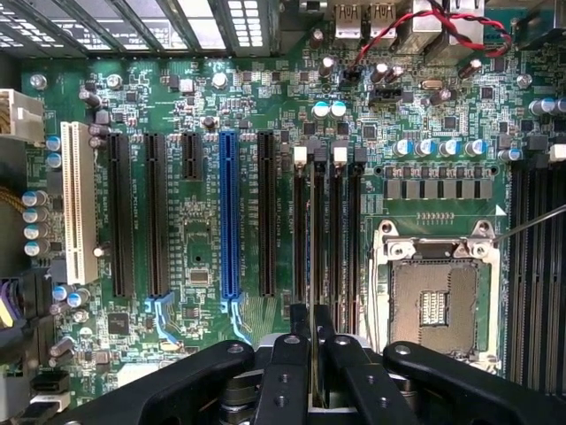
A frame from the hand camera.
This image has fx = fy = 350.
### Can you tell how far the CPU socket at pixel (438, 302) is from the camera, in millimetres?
200 millimetres.

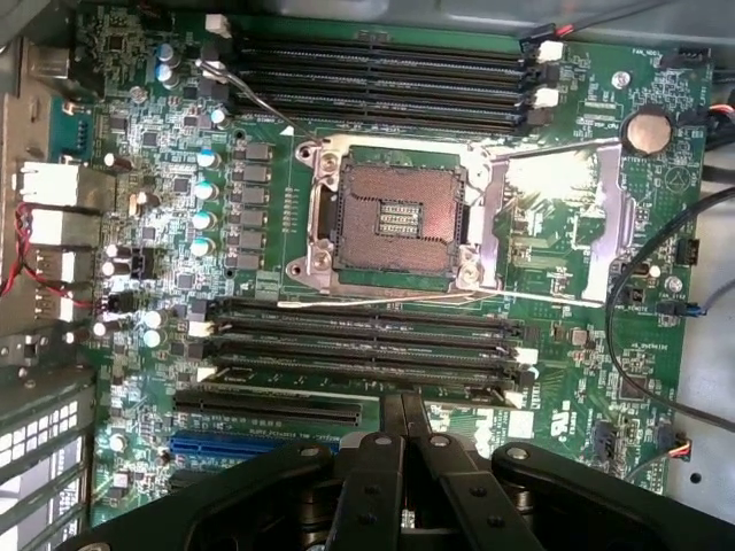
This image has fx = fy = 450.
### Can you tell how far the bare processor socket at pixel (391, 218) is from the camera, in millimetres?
215 millimetres.

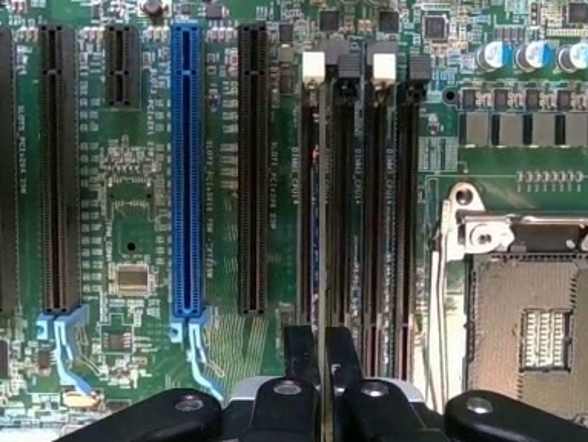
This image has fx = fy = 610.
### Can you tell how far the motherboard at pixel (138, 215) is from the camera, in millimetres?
195 millimetres.

